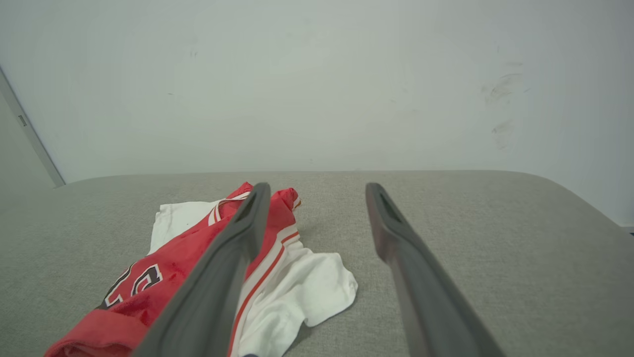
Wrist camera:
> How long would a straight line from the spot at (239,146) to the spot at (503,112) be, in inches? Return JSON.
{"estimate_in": 26.5}
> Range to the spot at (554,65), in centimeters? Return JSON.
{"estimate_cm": 49.1}
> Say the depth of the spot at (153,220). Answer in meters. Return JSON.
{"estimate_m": 0.363}
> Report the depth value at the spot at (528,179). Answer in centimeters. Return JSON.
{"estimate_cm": 39.7}
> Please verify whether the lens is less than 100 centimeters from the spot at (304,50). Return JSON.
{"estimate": true}
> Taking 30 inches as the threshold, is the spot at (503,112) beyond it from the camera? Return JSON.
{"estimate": false}
